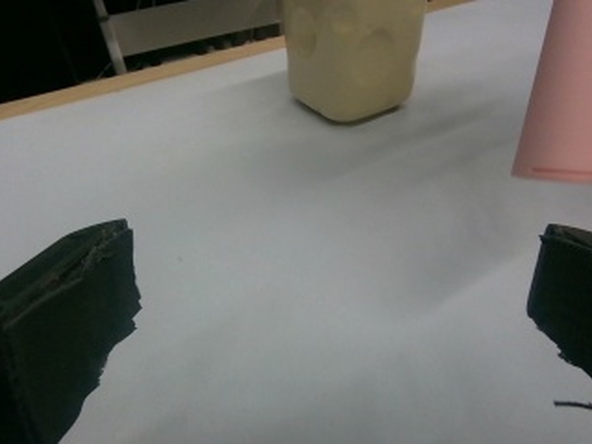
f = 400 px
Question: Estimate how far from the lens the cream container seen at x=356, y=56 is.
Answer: about 27.1 cm

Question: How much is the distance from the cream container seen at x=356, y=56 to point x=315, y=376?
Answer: about 20.8 cm

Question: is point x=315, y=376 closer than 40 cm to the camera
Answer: yes

